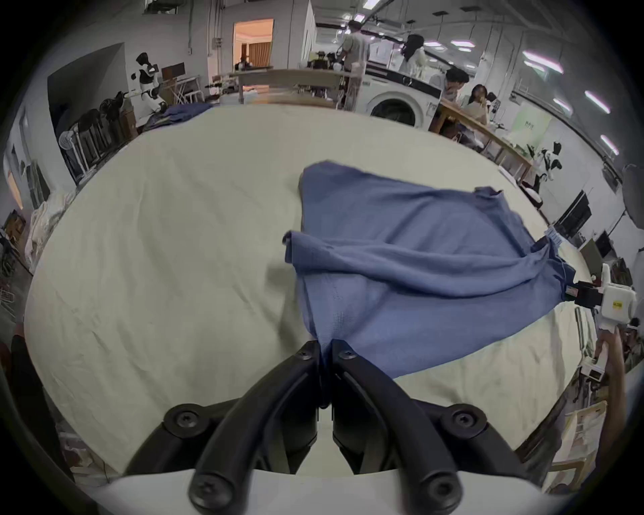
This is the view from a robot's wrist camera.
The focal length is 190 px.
So how far away from us is the surface at column 396, row 296 in this picture in m? Round it.
0.18
In the actual world, the surface at column 464, row 151 is how far from the surface at column 373, row 347 in m? Round it.
1.06
How far away does the surface at column 277, row 293 sit from the point where this was shot in m? Round it.
0.19
Can you tell how far the surface at column 373, row 347 is from the camera in m? Round it.
0.15
Range to the surface at column 356, row 210 in m? Round it.
0.24
